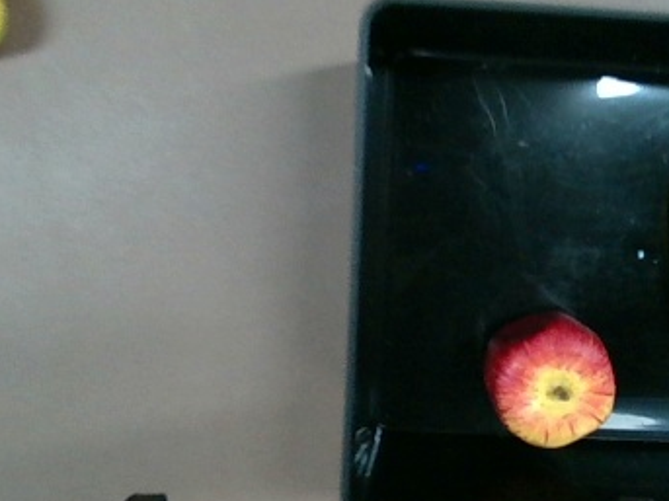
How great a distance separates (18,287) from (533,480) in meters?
0.313

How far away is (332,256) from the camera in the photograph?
0.443 metres

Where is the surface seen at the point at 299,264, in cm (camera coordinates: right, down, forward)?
(-1.9, 0.8, 44.6)

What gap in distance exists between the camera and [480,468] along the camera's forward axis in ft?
1.343

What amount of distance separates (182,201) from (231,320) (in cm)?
7.4

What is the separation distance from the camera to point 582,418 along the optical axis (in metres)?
0.373

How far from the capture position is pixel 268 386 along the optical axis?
0.458 metres

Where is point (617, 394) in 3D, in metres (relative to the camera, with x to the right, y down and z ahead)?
(0.169, 0.087, 0.435)

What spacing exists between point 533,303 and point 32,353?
296mm

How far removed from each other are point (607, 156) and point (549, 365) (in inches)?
5.10

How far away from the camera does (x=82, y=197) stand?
0.454 m

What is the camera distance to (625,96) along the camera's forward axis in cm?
41.1

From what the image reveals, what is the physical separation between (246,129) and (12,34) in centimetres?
13.8

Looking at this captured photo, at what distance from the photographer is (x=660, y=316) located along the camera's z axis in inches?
16.74

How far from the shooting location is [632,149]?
16.32 inches

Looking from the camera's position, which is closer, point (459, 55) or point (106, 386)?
point (459, 55)

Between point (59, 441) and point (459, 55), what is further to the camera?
point (59, 441)

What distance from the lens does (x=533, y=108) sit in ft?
1.372

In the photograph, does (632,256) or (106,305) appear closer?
(632,256)

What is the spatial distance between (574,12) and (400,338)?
0.209 metres

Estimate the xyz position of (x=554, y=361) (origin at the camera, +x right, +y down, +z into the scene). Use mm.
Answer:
(112, 56, 372)
